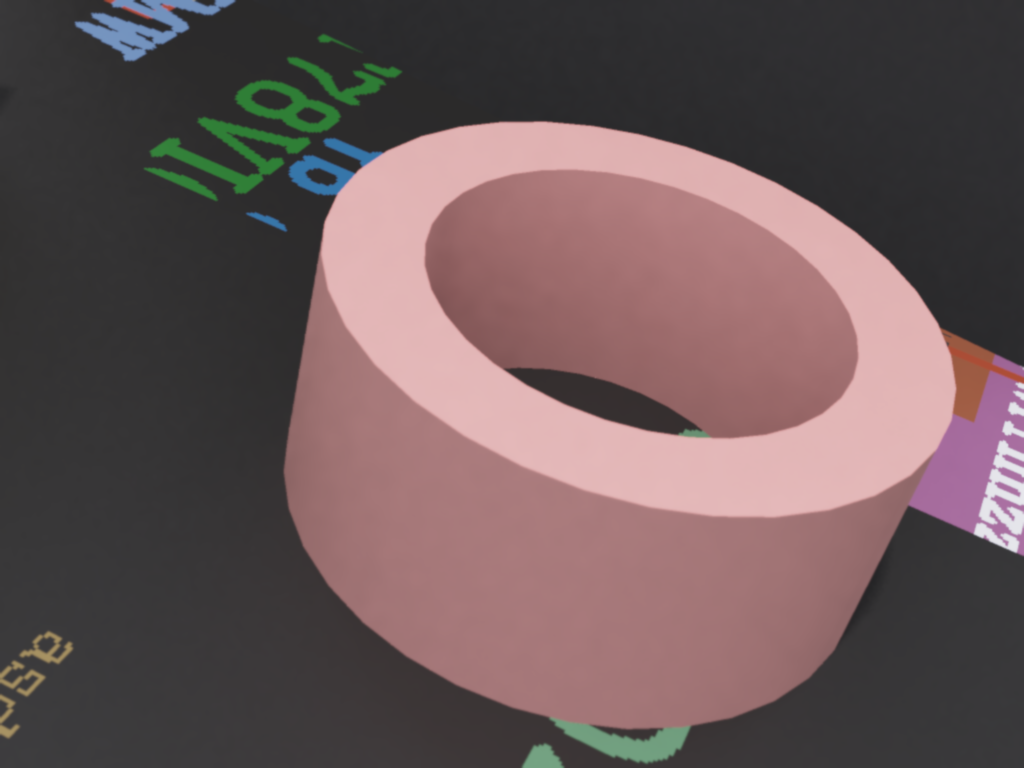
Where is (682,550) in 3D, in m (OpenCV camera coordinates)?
(0.025, 0.024, 0.228)

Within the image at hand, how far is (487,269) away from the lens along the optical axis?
0.299 m

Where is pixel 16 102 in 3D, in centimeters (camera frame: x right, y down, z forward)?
(-11.4, -6.5, 35.9)

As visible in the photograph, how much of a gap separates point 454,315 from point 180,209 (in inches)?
3.01

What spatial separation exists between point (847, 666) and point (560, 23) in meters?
0.181

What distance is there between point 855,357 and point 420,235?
0.077 m

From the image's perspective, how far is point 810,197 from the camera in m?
0.371

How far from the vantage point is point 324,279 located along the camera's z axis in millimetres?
249

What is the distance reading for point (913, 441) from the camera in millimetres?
248

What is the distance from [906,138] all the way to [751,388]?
0.279ft

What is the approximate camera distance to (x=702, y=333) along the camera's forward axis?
310 mm

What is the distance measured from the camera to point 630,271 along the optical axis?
1.011ft

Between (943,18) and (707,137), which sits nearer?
(943,18)

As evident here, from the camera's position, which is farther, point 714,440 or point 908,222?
point 908,222

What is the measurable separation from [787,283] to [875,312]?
0.067ft

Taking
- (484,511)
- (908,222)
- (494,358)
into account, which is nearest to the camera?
(484,511)

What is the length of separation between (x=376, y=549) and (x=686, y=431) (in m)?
0.091

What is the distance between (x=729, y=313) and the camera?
0.996ft

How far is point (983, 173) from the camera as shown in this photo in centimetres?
34.7

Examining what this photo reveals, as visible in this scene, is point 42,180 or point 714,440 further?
point 42,180

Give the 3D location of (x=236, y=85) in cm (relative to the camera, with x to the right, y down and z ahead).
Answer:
(-6.8, -7.4, 38.7)

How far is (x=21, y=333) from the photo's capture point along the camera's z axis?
29.6cm

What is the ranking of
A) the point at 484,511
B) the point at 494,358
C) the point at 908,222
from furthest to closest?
the point at 908,222 > the point at 494,358 > the point at 484,511
